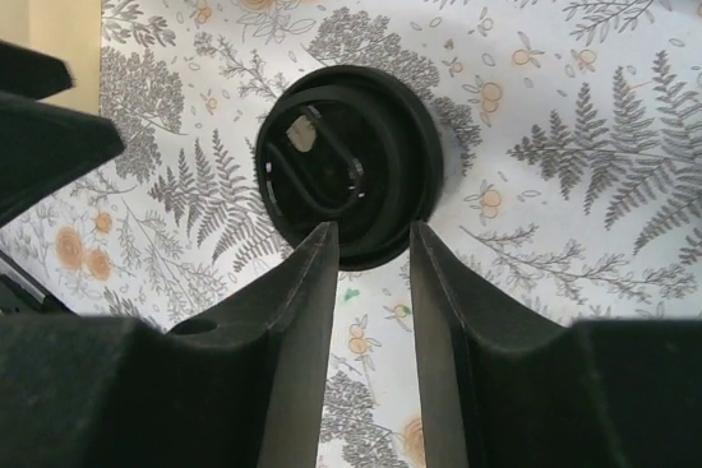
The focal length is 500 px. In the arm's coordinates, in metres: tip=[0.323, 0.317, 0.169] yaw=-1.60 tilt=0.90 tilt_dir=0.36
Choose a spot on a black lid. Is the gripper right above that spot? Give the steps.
Black lid: at (349, 146)
Spot straight below the gripper: (437, 209)
Error right in the picture ~ -0.032 m
Error up in the picture ~ 0.025 m
Picture right, in the arm's axes = (cos(yaw), sin(yaw)) = (cos(-1.60), sin(-1.60)) = (-0.029, -1.000)
Picture up, in the arm's axes = (-sin(yaw), cos(yaw)) = (1.000, -0.029)
Move = error right * picture right + error up * picture up = -0.032 * (-0.029, -1.000) + 0.025 * (1.000, -0.029) = (0.026, 0.031) m
New position = tip + move = (0.323, 0.317) + (0.026, 0.031) = (0.349, 0.348) m
Distance to move = sqrt(0.026**2 + 0.031**2) = 0.040 m
Lined up (within 0.02 m)? 0.040 >= 0.02, so no
